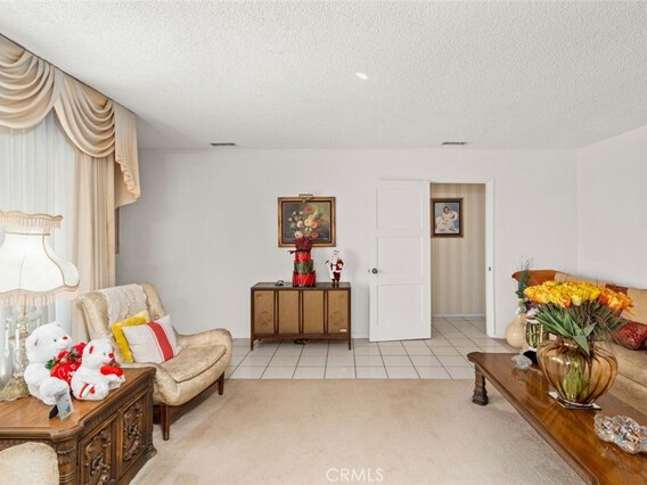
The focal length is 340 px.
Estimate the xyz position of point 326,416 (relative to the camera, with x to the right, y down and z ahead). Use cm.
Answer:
(3, 134, 264)

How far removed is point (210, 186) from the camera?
4692 millimetres

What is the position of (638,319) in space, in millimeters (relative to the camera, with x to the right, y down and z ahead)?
(2770, 675, 2882)

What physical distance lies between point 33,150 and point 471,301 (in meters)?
5.95

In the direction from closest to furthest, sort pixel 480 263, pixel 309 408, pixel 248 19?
pixel 248 19 < pixel 309 408 < pixel 480 263

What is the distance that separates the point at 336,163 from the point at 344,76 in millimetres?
2174

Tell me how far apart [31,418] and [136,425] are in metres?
0.58

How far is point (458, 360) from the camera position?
12.4 ft

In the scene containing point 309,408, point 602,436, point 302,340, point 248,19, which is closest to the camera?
point 602,436

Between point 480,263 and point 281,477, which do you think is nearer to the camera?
point 281,477

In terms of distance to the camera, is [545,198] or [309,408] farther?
[545,198]

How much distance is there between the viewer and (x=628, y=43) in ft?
6.48

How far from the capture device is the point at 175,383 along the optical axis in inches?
95.4

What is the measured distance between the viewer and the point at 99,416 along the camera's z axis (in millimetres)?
1743

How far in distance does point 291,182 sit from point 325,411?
2960 millimetres

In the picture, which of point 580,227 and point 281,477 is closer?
point 281,477

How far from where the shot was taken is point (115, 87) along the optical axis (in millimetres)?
2747

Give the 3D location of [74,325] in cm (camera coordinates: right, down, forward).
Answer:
(-194, 65, 275)

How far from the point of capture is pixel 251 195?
469 cm

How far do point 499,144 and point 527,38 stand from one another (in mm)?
2579

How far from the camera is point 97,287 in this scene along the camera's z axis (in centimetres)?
304

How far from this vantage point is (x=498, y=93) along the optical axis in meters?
2.74

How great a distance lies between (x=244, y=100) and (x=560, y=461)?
3.47 m
